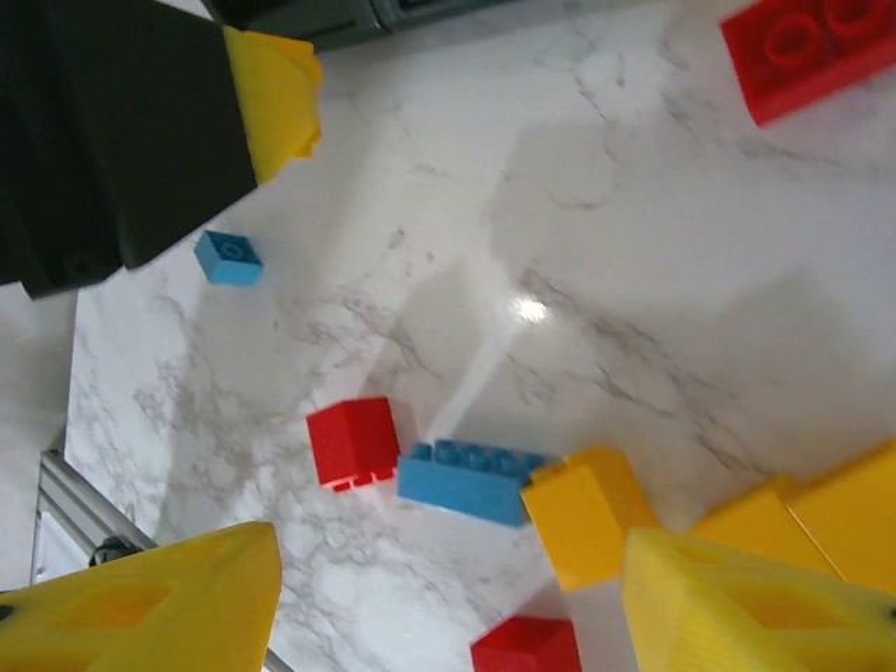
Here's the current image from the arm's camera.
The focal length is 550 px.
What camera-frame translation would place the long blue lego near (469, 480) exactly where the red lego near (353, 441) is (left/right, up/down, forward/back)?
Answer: left by 55 mm, up by 8 mm, forward by 45 mm
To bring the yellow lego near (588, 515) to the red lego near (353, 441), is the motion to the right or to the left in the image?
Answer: left
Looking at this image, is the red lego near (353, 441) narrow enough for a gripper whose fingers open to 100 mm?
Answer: yep
